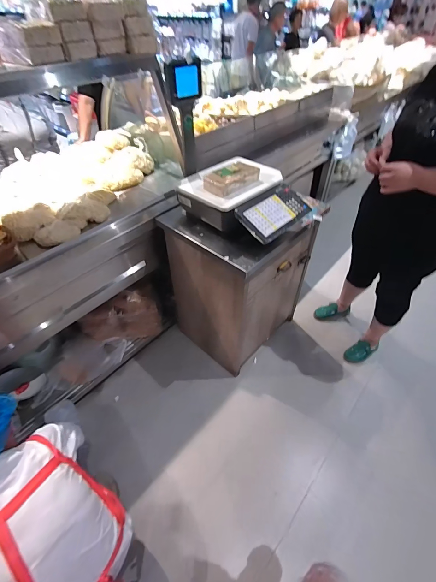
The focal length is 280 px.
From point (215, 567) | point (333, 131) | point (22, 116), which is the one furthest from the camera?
point (333, 131)

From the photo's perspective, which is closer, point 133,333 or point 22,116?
point 133,333

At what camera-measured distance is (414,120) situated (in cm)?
92.9

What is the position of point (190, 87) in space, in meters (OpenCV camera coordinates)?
(-0.098, -0.717, 0.998)

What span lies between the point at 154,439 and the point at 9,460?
0.742 metres

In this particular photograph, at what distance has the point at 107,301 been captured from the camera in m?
1.326

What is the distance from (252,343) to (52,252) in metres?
0.980

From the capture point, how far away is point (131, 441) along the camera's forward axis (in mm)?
1395

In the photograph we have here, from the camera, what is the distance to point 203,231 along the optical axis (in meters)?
1.145

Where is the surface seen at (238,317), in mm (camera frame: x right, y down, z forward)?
(86, 111, 1181)

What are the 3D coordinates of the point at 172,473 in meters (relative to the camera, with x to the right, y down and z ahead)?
(-0.197, 0.783, 1.216)

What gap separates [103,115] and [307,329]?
169.3 centimetres

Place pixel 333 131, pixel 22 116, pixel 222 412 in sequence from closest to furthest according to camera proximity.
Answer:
pixel 222 412 → pixel 22 116 → pixel 333 131

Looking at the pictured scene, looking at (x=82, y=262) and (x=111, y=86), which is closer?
(x=82, y=262)

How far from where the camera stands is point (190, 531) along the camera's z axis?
3.583 ft

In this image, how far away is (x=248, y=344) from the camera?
140.4 cm

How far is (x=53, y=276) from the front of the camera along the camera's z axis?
1.097m

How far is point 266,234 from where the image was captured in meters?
0.986

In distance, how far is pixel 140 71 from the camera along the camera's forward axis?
1141mm

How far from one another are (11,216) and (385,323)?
5.765ft

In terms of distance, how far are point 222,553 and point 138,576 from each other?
0.307 metres

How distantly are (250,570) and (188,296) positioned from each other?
109.2 centimetres

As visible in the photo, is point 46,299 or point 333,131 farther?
point 333,131
